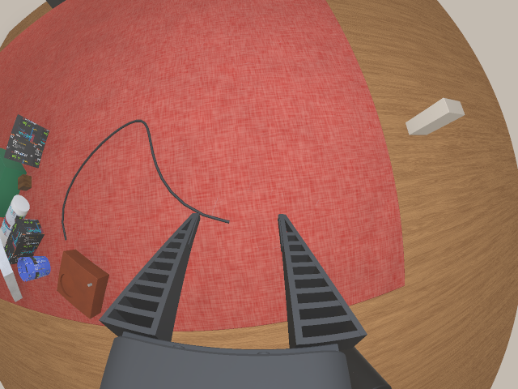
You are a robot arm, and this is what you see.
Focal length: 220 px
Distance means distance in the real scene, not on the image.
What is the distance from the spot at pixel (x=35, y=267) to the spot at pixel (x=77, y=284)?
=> Roughly 5 inches
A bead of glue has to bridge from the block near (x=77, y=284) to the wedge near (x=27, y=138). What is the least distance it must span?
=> Roughly 9 inches
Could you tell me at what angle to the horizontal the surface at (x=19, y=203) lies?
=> Roughly 89 degrees
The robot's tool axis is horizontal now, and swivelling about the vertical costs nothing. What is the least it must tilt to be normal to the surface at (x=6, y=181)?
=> Roughly 0 degrees
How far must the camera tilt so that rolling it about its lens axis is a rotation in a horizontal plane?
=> Roughly 7 degrees
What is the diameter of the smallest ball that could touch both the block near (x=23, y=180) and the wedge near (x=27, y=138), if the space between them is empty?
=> Roughly 1 inch
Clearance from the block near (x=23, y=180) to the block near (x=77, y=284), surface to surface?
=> Roughly 9 inches
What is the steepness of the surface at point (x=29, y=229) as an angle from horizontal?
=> Roughly 90 degrees
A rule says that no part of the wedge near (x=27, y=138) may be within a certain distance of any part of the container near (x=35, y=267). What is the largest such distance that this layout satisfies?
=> Roughly 8 inches
